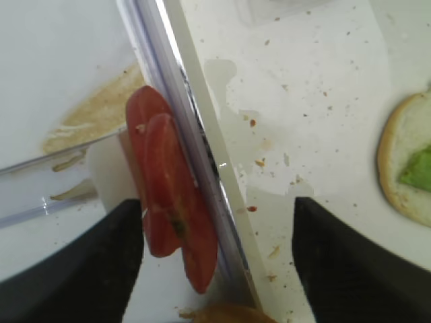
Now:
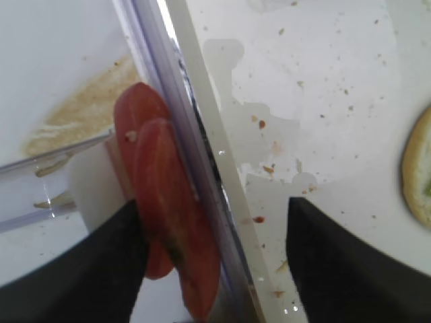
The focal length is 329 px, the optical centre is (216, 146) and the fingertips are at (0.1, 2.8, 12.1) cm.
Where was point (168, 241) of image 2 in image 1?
[173, 213]
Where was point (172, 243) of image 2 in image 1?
[176, 216]
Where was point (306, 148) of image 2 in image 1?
[292, 143]
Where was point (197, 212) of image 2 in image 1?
[197, 196]
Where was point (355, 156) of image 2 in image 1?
[335, 150]
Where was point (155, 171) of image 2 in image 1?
[162, 153]
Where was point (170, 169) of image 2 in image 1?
[174, 155]
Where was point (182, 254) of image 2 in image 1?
[184, 227]
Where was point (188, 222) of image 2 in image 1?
[189, 204]
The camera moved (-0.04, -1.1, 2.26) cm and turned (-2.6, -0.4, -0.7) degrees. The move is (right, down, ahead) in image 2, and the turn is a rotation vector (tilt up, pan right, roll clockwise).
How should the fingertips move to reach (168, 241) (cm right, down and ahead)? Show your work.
In image 1: (173, 213)
Lens distortion: small
With the camera's turn undone = (173, 213) rotated by (2.6, 0.4, 0.7) degrees = (175, 197)
Parallax in y = 197 - 241 = -44 px
Pixels from centre = 197 - 146 = 51 px
Depth = (focal length · move down - pixels from centre · move ahead) / parallax = (329 · (-1.1) - 51 · 2.26) / (-44) = (-361.9 - 115.26) / (-44) = -477.16 / (-44) = 10.8 cm
Right of the camera = (x - centre x) · depth / focal length = (168 - 216) · 10.8 / 329 = -1.6 cm
Down from the camera = (y - centre y) · depth / focal length = (241 - 146) · 10.8 / 329 = 3.1 cm
From the fingertips = (right, down, depth) - fingertips = (-1.6, 3.1, 10.8) - (0.1, 2.8, 12.1) = (-1.7, 0.3, -1.3) cm
Between the fingers? yes
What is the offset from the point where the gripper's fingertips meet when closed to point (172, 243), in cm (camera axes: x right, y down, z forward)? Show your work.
In image 1: (176, 216)
Lens distortion: small
With the camera's turn undone = (176, 216) rotated by (2.6, 0.4, 0.7) degrees = (178, 200)
Parallax in y = 200 - 243 = -43 px
Pixels from centre = 200 - 146 = 54 px
Depth = (focal length · move down - pixels from centre · move ahead) / parallax = (329 · (-1.1) - 54 · 2.26) / (-43) = (-361.9 - 122.04) / (-43) = -483.94 / (-43) = 11.3 cm
Right of the camera = (x - centre x) · depth / focal length = (172 - 216) · 11.3 / 329 = -1.5 cm
Down from the camera = (y - centre y) · depth / focal length = (243 - 146) · 11.3 / 329 = 3.3 cm
From the fingertips = (right, down, depth) - fingertips = (-1.5, 3.3, 11.3) - (0.1, 2.8, 12.1) = (-1.6, 0.5, -0.8) cm
Between the fingers? yes
